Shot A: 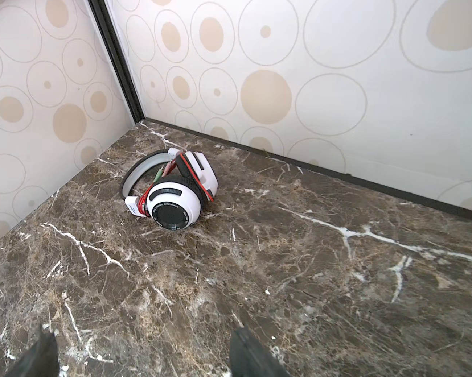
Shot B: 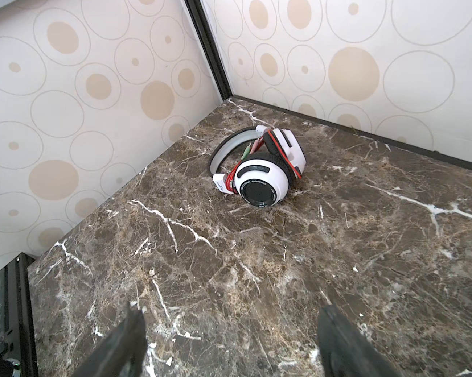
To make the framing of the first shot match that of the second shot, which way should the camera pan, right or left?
left

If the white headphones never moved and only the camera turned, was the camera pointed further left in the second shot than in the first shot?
yes

